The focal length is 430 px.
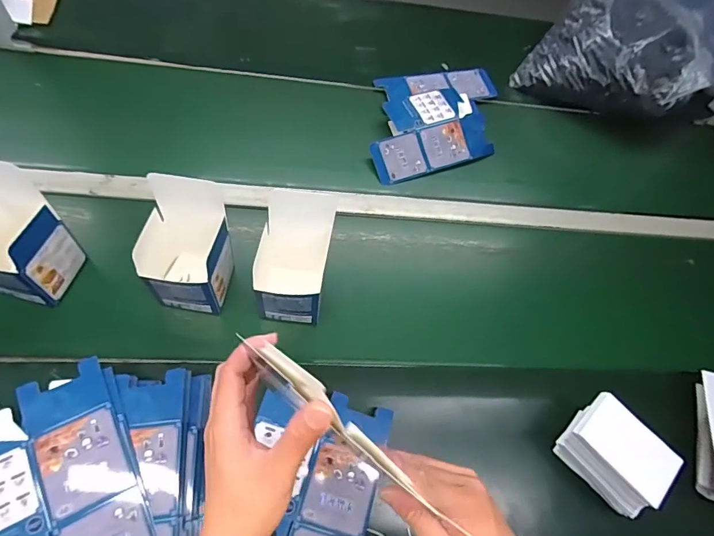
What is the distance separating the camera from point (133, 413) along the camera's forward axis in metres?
0.461

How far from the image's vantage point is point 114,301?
0.626 m

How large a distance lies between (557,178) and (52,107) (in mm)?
1098

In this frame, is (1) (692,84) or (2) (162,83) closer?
(1) (692,84)

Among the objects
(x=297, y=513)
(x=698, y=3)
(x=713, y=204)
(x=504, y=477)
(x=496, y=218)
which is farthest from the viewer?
(x=713, y=204)

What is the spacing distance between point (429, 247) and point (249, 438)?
1.592 feet

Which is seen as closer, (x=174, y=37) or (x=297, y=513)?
(x=297, y=513)

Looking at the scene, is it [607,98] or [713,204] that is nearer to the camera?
[607,98]

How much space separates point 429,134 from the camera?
74.8 centimetres

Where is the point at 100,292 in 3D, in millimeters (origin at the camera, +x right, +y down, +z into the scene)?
(-371, 35, 622)

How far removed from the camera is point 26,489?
1.361 feet

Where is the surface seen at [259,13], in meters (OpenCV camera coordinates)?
(-0.189, -0.494, 0.836)

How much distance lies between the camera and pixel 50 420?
1.444ft

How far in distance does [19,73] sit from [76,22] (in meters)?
0.135

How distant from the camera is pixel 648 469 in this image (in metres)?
0.493

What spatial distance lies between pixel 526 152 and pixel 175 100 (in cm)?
80.4

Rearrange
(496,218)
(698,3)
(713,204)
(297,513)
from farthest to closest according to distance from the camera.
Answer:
(713,204) → (698,3) → (496,218) → (297,513)

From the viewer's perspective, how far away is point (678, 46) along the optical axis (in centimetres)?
77.2

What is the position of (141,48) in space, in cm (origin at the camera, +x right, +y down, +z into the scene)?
(-38.6, -39.4, 77.0)

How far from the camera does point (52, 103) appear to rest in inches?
31.86

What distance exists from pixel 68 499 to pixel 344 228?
1.534ft

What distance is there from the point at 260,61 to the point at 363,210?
1.222 feet

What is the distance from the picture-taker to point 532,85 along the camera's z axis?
849mm
